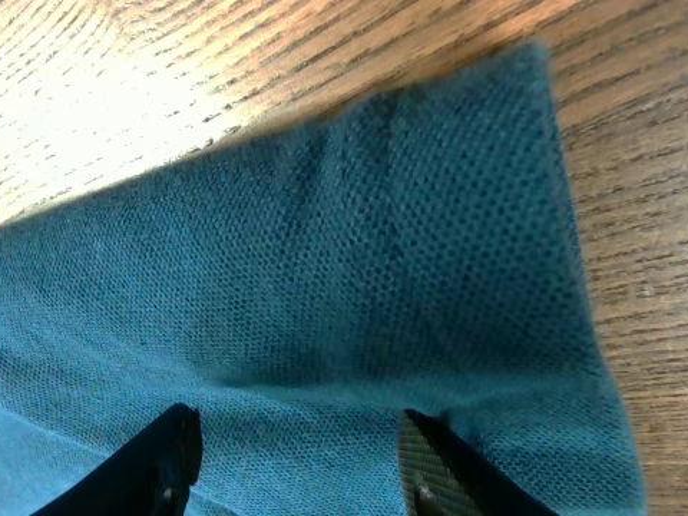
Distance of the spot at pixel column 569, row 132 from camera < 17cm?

Yes

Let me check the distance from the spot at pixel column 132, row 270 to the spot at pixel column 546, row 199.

8.4cm

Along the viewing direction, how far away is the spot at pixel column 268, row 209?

8.5cm

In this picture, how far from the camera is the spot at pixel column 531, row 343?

8.0cm

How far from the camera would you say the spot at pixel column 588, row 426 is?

8.9cm

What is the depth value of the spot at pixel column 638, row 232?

7.5cm

